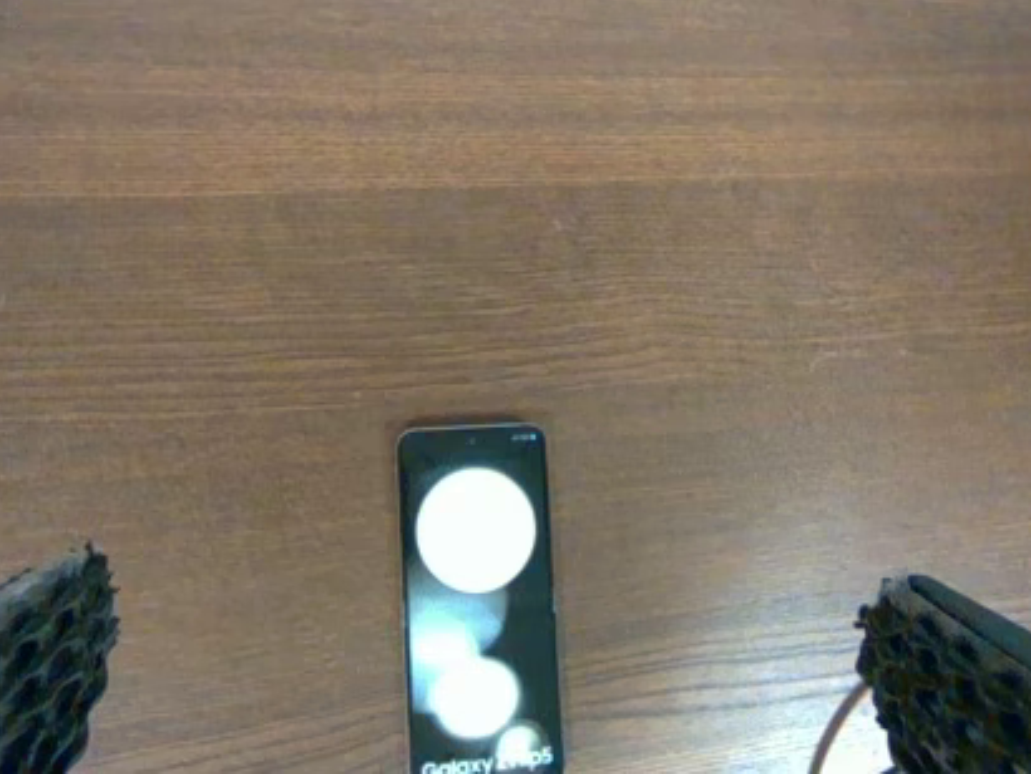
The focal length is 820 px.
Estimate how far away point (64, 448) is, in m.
0.354
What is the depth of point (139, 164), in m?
0.381
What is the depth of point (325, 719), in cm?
35.8
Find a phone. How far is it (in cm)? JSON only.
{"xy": [474, 481], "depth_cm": 38.4}
